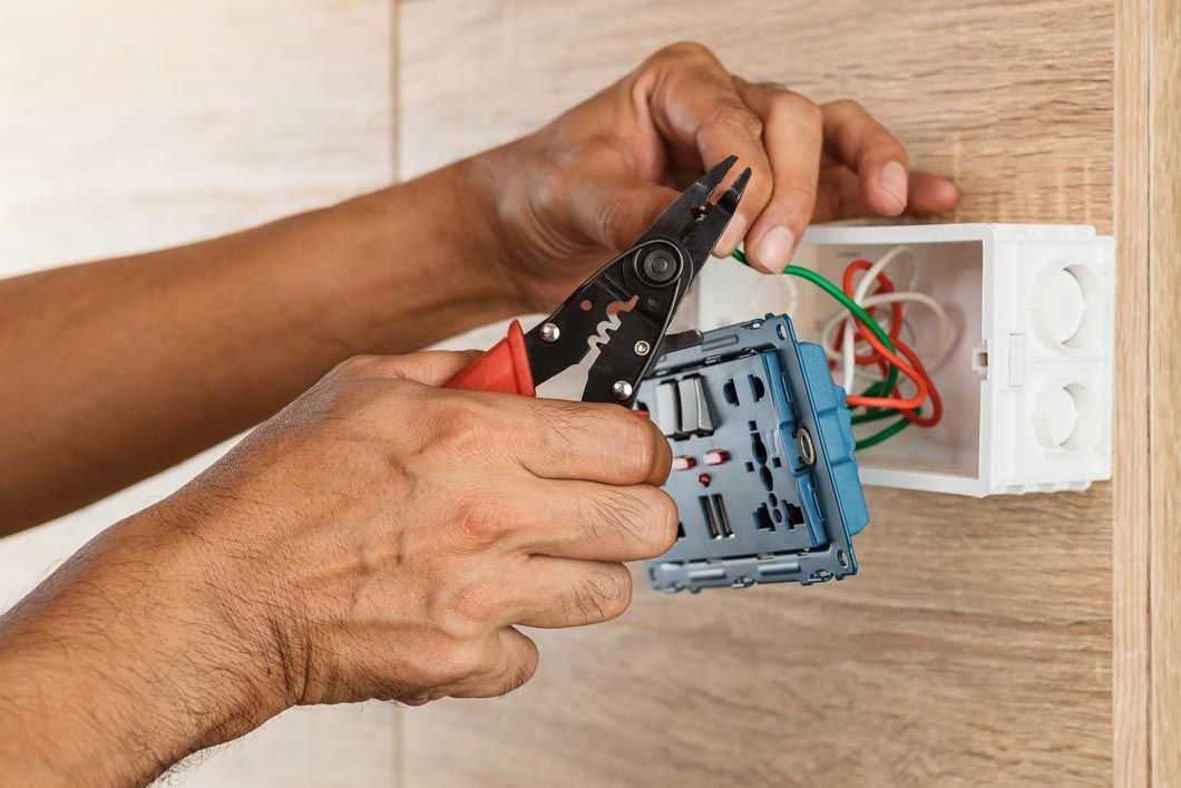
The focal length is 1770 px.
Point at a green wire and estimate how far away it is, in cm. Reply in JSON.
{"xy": [880, 337], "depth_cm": 55.4}
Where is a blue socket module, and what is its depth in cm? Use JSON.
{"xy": [754, 460], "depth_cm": 52.9}
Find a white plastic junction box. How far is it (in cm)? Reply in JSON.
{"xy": [995, 349], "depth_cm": 52.1}
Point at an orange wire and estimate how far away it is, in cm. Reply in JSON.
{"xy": [892, 359], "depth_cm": 54.9}
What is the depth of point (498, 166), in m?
0.631
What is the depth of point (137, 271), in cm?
68.0
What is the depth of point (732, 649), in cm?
64.7
